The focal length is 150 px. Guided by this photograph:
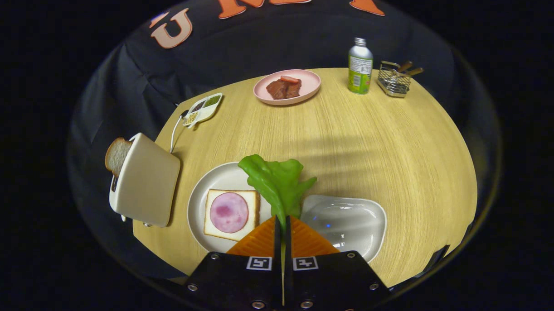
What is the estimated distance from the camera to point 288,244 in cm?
9.0

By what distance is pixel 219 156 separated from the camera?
0.339m

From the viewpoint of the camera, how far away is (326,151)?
0.876ft

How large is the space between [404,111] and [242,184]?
17.25 inches

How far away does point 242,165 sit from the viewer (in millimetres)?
169

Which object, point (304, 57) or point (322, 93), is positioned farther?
point (304, 57)

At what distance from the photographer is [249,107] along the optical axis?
417 millimetres

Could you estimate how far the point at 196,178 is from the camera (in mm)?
321

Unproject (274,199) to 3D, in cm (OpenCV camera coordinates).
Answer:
(-0.3, 5.3, 14.9)

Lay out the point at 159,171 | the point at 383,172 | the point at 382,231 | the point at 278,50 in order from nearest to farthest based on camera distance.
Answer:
1. the point at 382,231
2. the point at 383,172
3. the point at 159,171
4. the point at 278,50

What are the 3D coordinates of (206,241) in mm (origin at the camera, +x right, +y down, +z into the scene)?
(-133, 180, 207)

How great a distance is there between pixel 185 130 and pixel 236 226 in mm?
436

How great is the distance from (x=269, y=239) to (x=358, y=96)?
41.1 cm

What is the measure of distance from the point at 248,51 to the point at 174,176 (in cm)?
60.1

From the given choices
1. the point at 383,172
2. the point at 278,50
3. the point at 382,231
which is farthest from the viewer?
the point at 278,50

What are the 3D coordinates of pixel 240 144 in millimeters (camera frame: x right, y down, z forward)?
(-87, -29, 341)

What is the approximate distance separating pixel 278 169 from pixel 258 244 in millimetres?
109

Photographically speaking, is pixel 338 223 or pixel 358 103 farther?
pixel 358 103

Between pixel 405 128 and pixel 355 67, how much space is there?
20.6 cm

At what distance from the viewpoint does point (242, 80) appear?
0.640 metres

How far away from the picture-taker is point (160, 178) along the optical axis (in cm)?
26.8

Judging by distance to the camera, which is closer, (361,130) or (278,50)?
(361,130)

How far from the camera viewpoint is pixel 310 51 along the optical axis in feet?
1.409
